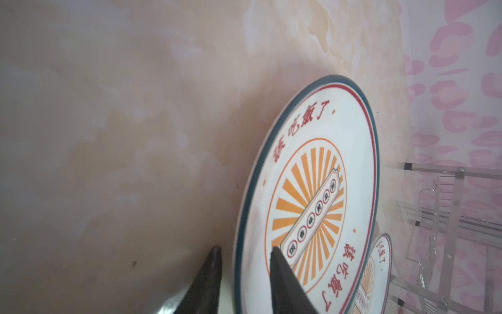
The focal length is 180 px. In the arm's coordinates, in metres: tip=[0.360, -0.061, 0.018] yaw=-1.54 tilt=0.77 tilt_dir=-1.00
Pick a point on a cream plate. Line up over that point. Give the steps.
Cream plate: at (309, 206)
Going straight down, the gripper lands at: (243, 258)
Error right in the picture ≈ 0.068 m
Error up in the picture ≈ 0.011 m
Picture right, in the arm's axes = (cos(yaw), sin(yaw)) = (cos(-1.54), sin(-1.54)) = (0.031, -1.000)
Picture up, in the arm's axes = (-sin(yaw), cos(yaw)) = (1.000, 0.031)
Move = error right × picture right + error up × picture up = 0.068 × (0.031, -1.000) + 0.011 × (1.000, 0.031) = (0.013, -0.068) m
Goal = tip + move = (0.360, -0.061) + (0.013, -0.068) = (0.373, -0.129) m
Distance to move = √(0.013² + (-0.068)²) = 0.069 m
Lined up to begin with (within 0.02 m)? 0.069 ≥ 0.02, so no
